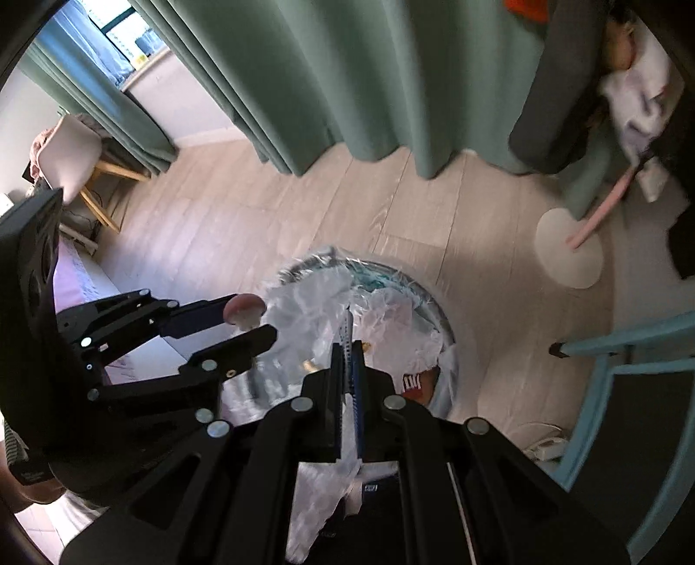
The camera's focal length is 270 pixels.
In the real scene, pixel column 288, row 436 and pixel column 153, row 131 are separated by one thousand five hundred thirty-eight millimetres, point to point.
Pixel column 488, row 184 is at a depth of five hundred sixty-six millimetres.
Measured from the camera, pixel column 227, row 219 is seven hundred seventy-three millimetres away.
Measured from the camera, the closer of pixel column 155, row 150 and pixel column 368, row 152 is pixel column 368, row 152.
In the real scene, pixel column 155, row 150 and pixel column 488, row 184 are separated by one thousand four hundred seventy-three millimetres, point to point.
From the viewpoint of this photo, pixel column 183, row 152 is one thousand fifty-five millimetres away.
